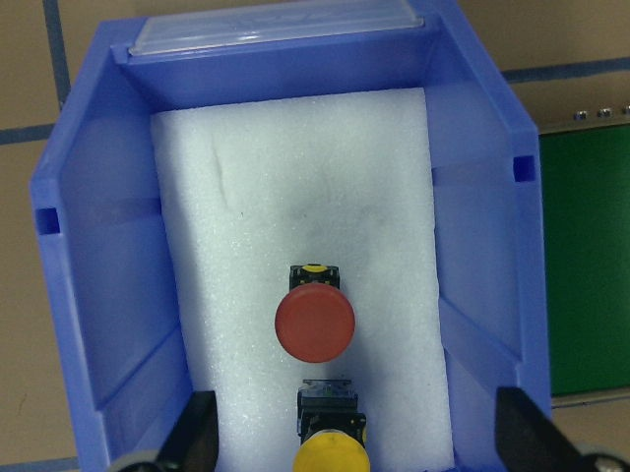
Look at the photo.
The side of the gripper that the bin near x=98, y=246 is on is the left.
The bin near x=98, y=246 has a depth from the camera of 0.208 metres.
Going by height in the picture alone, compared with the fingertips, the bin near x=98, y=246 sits higher.
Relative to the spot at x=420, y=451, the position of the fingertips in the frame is higher.
